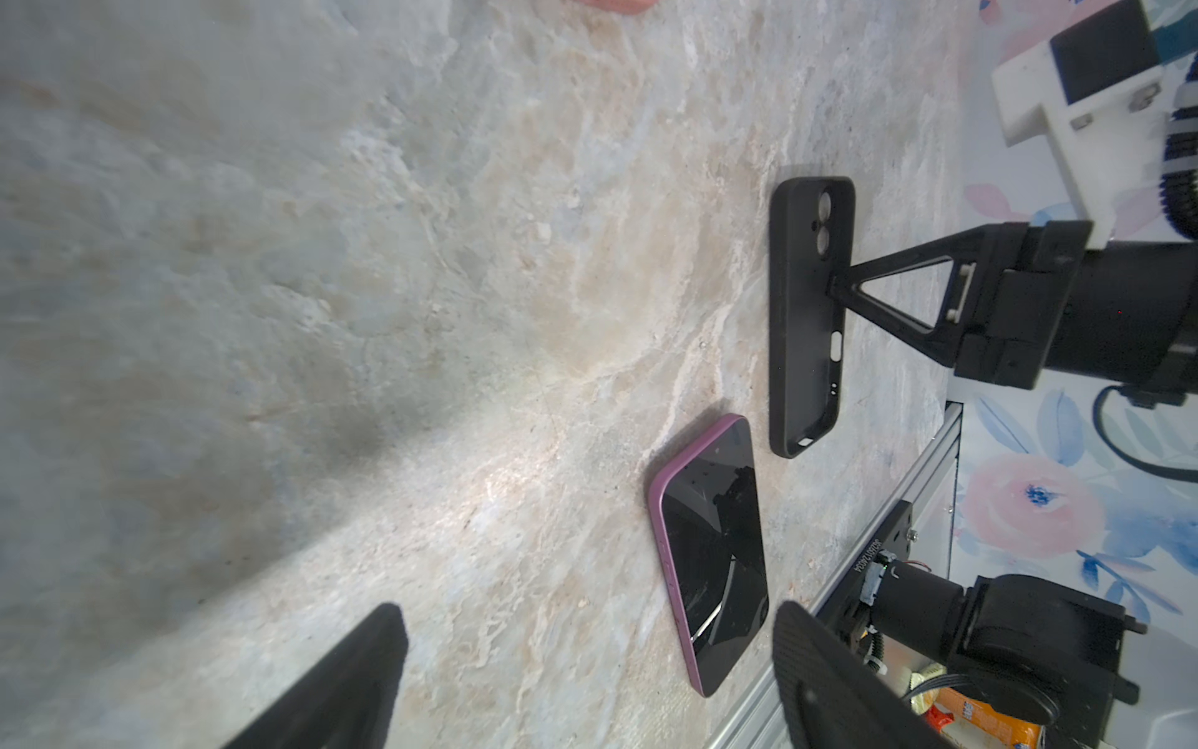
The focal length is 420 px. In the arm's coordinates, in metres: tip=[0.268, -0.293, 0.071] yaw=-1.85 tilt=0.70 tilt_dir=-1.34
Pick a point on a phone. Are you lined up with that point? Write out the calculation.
Phone: at (710, 551)
Spot straight below the gripper: (477, 522)
Offset right in the image ≈ 0.119 m
Offset up in the image ≈ -0.046 m
Image right, in the arm's axes = (cos(yaw), sin(yaw)) = (cos(-1.85), sin(-1.85)) = (-0.276, -0.961)
Image up, in the arm's axes = (-sin(yaw), cos(yaw)) = (0.961, -0.276)
Move = offset right × image right + offset up × image up = 0.119 × (-0.276, -0.961) + (-0.046) × (0.961, -0.276) = (-0.077, -0.102) m
Target = tip + move = (0.268, -0.293) + (-0.077, -0.102) = (0.191, -0.395) m
Length of the move = √((-0.077)² + (-0.102)²) = 0.128 m
Lined up (within 0.02 m)? 0.128 ≥ 0.02, so no
